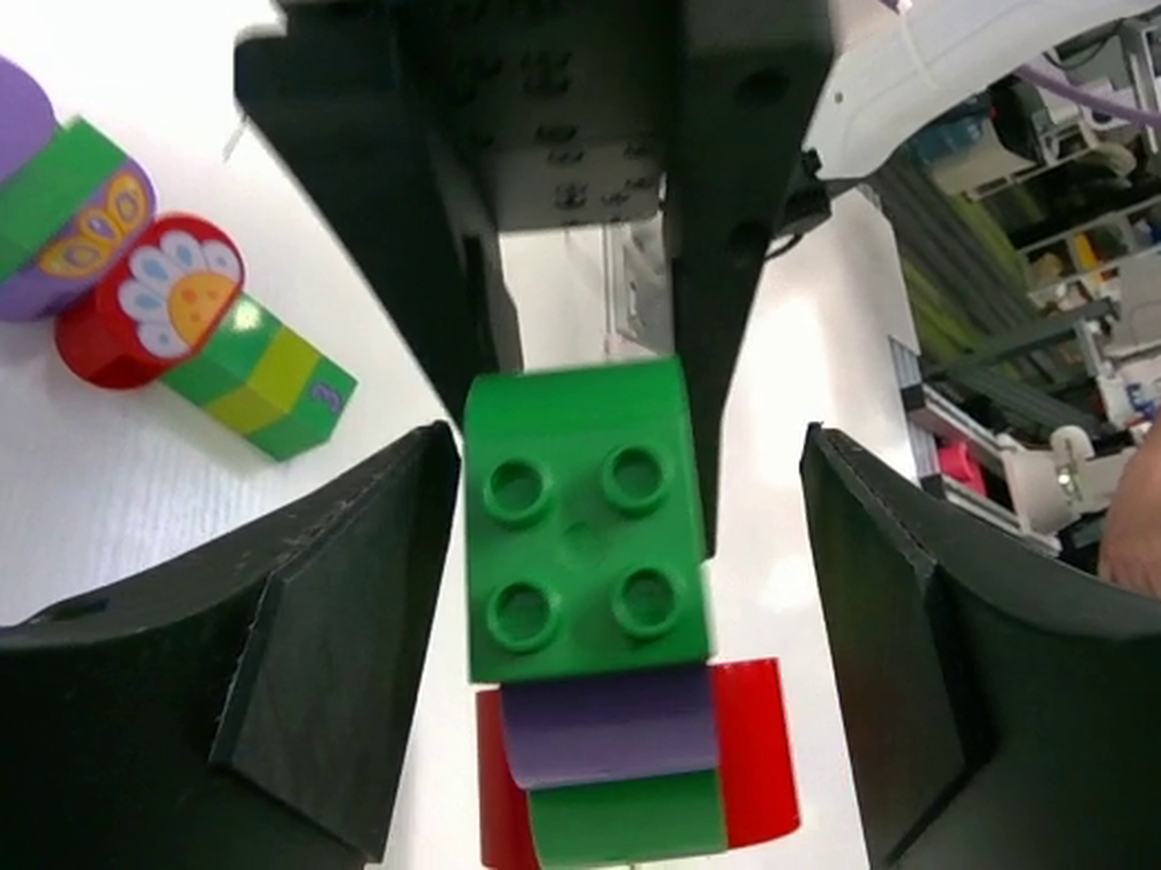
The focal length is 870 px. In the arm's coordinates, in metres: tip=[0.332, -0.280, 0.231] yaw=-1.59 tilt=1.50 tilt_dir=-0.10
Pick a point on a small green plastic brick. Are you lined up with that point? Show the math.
Small green plastic brick: pixel (580, 464)
Where the gripper would land if lowered vertically: (102, 662)
Offset right in the image: about -0.022 m (measured parallel to the ground, though from here the point appears right of the landing spot)
Offset up in the image: about -0.015 m (measured parallel to the ground, though from here the point appears above the landing spot)
Image right, in the arm's axes = (cos(yaw), sin(yaw)) = (cos(-1.59), sin(-1.59)) = (-0.019, -1.000)
Image up, in the arm's axes = (-sin(yaw), cos(yaw)) = (1.000, -0.019)
Move = offset right * image right + offset up * image up = -0.022 * (-0.019, -1.000) + (-0.015) * (1.000, -0.019) = (-0.015, 0.022) m
Target = tip + move = (0.332, -0.280) + (-0.015, 0.022) = (0.317, -0.258) m
Distance to move = sqrt((-0.015)^2 + 0.022^2) = 0.027 m
Lined up (within 0.02 m)? 0.027 >= 0.02, so no
